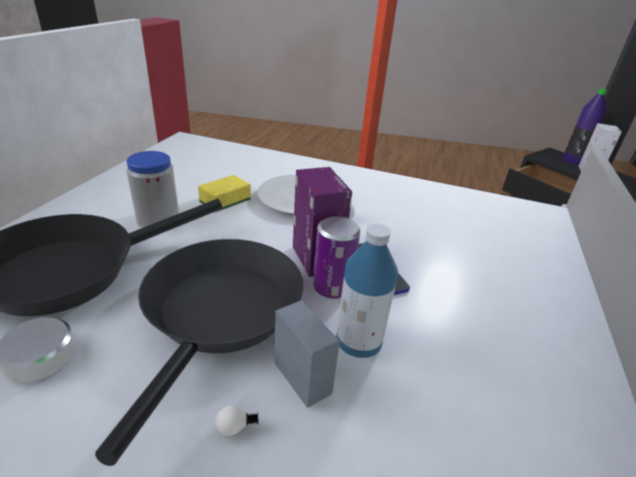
> checking depth order, the jar @ 152,187 or the box @ 305,352 nearer the camera?
the box
> I need the depth offset of pixel 288,202 relative to the pan @ 70,258, please.
0.217m
> Say the depth of pixel 478,377.
0.582m
> How far is the can @ 334,254 from where the picture was taken?
0.640m
> Report the depth value at pixel 214,169.
1.065m
